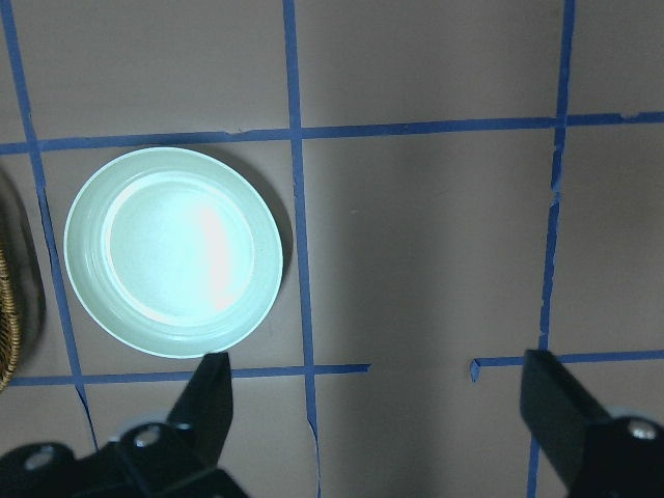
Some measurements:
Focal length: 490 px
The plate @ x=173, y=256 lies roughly 0.35 meters from the fingertips.
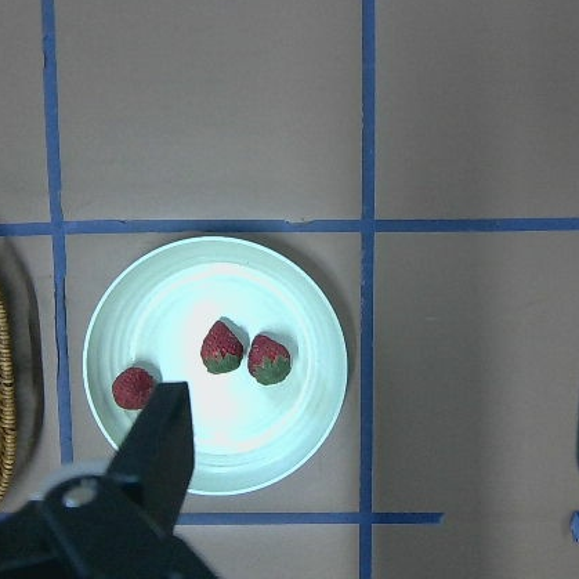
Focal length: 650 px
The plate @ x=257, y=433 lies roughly 0.38 meters from the fingertips.
